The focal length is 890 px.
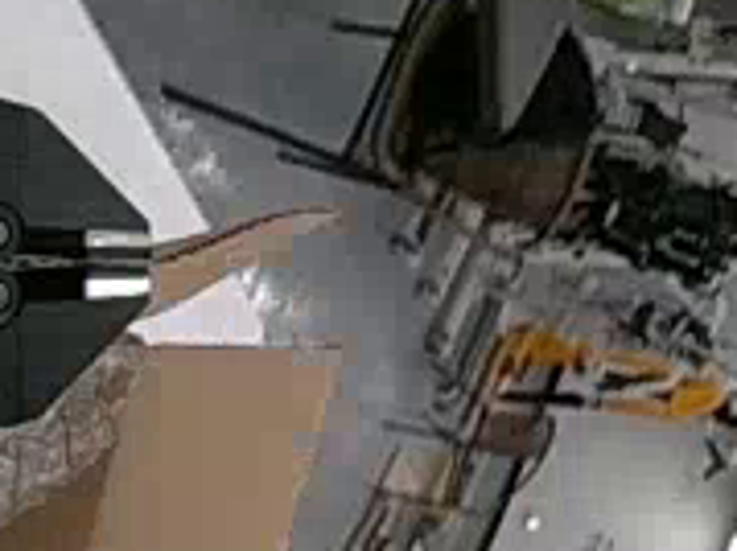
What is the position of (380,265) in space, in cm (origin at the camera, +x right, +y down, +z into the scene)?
(6.1, -4.0, 344.4)

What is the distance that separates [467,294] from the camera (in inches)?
178.19

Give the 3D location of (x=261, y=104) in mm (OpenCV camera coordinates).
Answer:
(-246, -411, 2194)

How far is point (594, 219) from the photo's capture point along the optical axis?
3.109 metres

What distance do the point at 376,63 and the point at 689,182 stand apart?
1.144 metres

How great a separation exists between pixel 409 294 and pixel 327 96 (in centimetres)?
158.8

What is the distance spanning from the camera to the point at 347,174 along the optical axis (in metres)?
1.706

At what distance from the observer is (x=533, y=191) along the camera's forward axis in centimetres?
204.0

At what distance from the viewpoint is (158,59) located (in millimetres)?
1831

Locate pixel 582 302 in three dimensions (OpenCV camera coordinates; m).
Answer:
(1.308, 0.162, 5.294)

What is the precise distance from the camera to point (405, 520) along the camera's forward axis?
514.8 cm

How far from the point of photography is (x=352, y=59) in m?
2.473

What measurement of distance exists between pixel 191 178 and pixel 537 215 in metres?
0.796

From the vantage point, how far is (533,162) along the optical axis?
198.4 cm

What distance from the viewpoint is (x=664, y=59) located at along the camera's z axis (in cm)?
316.5
